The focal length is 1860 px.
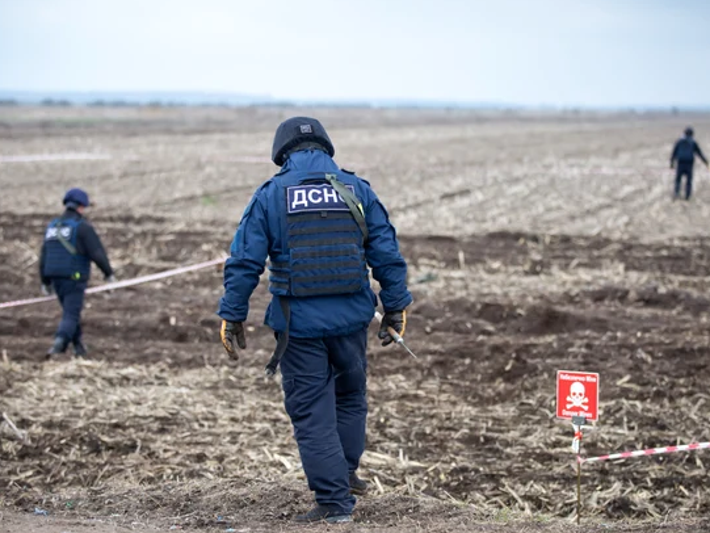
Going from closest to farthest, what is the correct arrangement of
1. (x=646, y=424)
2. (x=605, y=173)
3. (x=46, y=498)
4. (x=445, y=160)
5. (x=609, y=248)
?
(x=46, y=498), (x=646, y=424), (x=609, y=248), (x=605, y=173), (x=445, y=160)

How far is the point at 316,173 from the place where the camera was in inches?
453

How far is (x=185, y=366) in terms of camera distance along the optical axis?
769 inches

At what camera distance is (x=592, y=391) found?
1246 centimetres

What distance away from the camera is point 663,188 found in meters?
51.8

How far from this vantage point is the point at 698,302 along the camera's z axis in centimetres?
2339

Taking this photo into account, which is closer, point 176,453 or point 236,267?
point 236,267

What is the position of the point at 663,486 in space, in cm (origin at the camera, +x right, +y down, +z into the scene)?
(225, 160, 1355)

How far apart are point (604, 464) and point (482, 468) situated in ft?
3.06

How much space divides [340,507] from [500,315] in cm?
1139

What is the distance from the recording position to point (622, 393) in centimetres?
1722

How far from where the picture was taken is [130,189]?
168ft

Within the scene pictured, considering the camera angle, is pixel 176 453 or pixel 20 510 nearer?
pixel 20 510

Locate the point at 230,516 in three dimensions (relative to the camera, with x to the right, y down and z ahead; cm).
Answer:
(-81, 162, 1209)

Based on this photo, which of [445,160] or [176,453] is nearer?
[176,453]

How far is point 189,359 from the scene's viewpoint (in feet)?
65.3

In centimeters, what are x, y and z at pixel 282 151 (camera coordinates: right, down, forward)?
(-46, -73, 1187)

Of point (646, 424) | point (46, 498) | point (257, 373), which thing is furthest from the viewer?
point (257, 373)

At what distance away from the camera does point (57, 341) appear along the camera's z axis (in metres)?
19.9

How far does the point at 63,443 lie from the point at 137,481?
62.2 inches

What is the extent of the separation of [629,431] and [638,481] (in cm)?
176

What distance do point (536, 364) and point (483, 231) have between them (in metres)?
16.7

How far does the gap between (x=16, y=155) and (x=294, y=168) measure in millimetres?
64091
